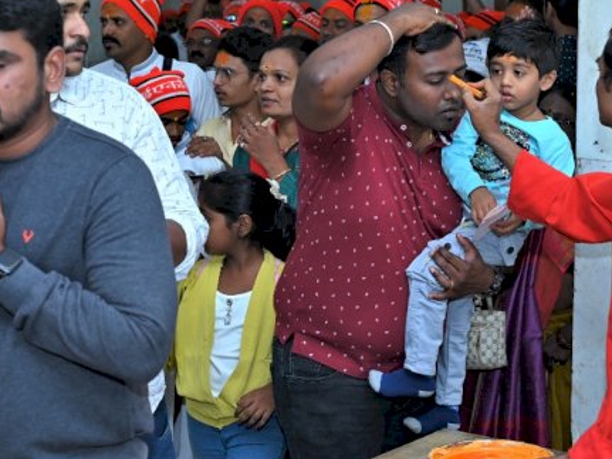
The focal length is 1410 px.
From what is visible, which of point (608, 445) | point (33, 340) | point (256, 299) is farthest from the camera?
point (256, 299)

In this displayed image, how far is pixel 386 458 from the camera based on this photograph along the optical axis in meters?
3.23

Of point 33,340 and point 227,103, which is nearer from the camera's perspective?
point 33,340

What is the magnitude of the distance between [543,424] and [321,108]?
1.38 meters

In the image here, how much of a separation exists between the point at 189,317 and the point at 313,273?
2.90 ft

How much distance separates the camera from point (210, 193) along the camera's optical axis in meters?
4.35

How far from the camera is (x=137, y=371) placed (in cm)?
234

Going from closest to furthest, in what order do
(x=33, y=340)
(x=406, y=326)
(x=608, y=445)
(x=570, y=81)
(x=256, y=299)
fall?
(x=33, y=340)
(x=608, y=445)
(x=406, y=326)
(x=256, y=299)
(x=570, y=81)

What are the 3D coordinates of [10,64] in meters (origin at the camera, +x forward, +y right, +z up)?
(2.37, -0.49, 0.28)

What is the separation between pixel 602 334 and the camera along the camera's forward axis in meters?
4.10

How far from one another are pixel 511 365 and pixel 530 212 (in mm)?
887

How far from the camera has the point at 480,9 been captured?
10143 millimetres

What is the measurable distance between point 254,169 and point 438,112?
5.25 ft

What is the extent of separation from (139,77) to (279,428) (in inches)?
69.5

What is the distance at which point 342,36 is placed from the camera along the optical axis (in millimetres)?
3402

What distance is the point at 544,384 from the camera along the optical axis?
4.25 meters

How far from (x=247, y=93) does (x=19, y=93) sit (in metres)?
3.27

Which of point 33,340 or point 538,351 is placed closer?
point 33,340

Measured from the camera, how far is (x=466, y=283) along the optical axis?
374 centimetres

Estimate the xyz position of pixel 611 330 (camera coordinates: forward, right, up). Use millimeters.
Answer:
(3026, 657, -217)

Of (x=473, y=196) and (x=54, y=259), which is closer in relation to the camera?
(x=54, y=259)

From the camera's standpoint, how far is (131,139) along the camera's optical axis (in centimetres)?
323

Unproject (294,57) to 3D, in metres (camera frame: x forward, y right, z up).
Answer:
(4.97, -0.04, 0.61)
